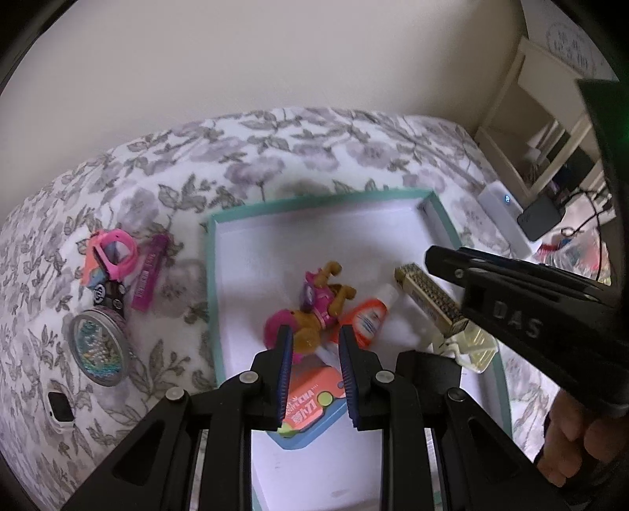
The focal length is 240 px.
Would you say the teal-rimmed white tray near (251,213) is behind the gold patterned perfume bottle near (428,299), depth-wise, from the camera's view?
yep

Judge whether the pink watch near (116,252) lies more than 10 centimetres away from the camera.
yep

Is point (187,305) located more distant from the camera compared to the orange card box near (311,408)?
yep

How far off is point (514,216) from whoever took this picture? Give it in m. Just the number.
0.236

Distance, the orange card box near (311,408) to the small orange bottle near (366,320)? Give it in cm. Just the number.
7.6

